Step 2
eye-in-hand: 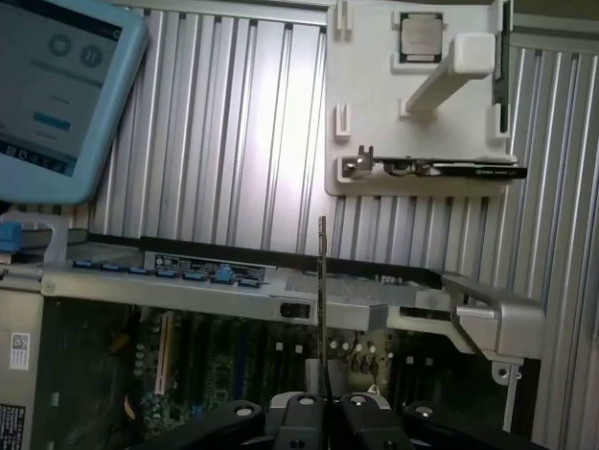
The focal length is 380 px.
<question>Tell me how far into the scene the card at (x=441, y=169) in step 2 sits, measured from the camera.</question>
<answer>34.1cm, roughly.</answer>
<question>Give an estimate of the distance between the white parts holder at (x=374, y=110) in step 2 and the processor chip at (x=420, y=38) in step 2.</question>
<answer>8.7cm or so.</answer>
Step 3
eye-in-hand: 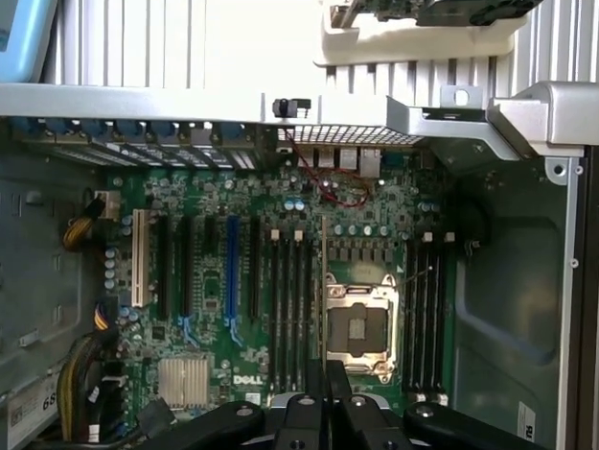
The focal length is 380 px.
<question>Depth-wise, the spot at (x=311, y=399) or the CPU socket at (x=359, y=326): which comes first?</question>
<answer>The spot at (x=311, y=399) is closer to the camera.</answer>
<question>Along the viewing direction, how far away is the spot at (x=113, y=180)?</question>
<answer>It's 34.0cm away.</answer>
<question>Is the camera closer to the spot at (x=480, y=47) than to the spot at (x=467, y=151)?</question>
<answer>No.</answer>
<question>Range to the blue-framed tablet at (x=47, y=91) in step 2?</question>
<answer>Around 39.0cm.</answer>
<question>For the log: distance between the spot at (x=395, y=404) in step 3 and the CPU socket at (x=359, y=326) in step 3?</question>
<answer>approx 8.2cm</answer>
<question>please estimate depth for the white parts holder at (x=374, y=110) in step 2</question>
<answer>Maybe 41.2cm.</answer>
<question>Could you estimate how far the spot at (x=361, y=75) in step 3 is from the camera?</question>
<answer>Looks like 37.0cm.</answer>
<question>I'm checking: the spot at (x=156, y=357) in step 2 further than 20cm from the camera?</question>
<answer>Yes.</answer>
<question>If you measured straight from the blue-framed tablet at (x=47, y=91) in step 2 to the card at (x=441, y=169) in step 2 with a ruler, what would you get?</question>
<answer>Close to 40.4cm.</answer>
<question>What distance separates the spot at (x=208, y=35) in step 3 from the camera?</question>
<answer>The depth is 36.0cm.</answer>
